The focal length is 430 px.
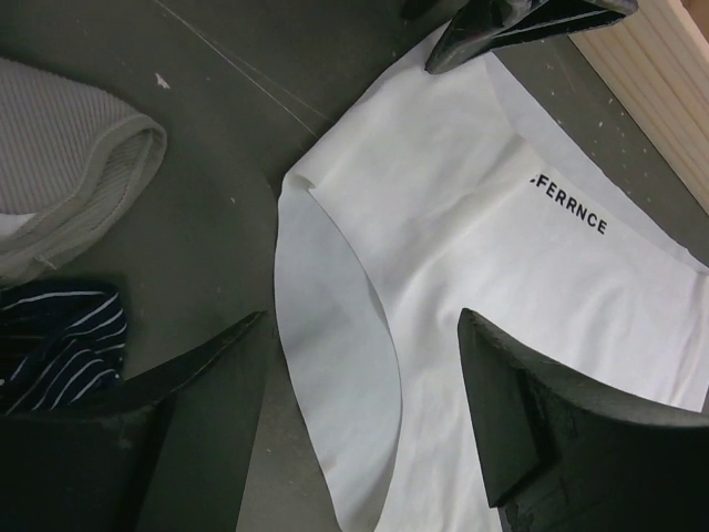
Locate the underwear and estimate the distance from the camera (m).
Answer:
[69,346], 0.144 m

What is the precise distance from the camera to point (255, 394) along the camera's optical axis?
12.9 cm

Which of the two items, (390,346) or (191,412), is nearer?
(191,412)

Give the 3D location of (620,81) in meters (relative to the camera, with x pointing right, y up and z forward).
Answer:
(0.144, 0.103, 0.237)

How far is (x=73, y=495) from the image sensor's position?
56 mm

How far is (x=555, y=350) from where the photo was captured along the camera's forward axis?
0.239 meters

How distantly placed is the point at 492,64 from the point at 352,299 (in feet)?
0.454

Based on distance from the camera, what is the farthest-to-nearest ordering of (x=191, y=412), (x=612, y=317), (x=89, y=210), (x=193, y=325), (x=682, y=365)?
(x=682, y=365) → (x=612, y=317) → (x=193, y=325) → (x=89, y=210) → (x=191, y=412)

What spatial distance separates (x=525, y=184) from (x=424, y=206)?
0.203ft

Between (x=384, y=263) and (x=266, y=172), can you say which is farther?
(x=384, y=263)

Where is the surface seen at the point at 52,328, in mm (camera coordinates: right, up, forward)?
(-104, -21, 145)

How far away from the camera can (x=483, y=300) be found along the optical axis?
22.1 cm

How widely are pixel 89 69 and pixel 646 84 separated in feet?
0.869

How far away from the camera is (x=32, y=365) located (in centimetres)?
13.7

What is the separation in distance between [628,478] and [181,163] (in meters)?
0.170

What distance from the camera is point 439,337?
0.213 metres

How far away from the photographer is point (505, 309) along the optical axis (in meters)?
0.227

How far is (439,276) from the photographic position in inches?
8.34
